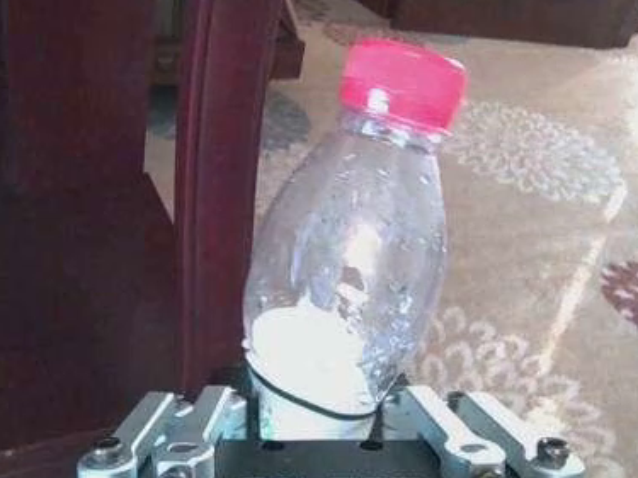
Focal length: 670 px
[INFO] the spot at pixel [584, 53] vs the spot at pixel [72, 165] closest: The spot at pixel [72, 165]
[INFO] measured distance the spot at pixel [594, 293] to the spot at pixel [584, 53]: 133.1 cm
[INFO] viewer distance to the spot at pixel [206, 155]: 55.8 cm
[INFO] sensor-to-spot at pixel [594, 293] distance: 111.5 cm
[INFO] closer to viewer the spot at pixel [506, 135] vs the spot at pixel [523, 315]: The spot at pixel [523, 315]
